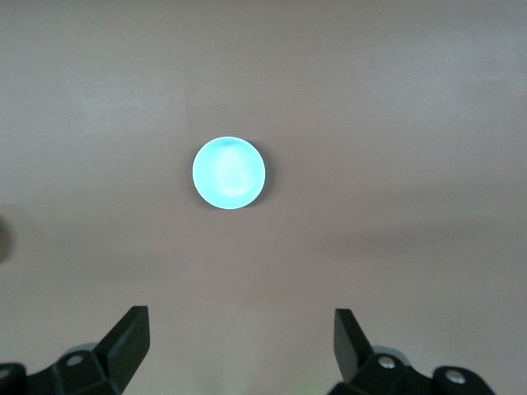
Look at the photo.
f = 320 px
Along the direction of approach, how far does the light blue bowl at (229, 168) lie ahead of the tips? Answer: 41.1 centimeters
Should you shift left or right to be lined up with the light blue bowl? Answer: Left
In the wrist image, what vertical offset does the light blue bowl have from the end effector's pointing axis? Answer: Up: 6.7 centimeters
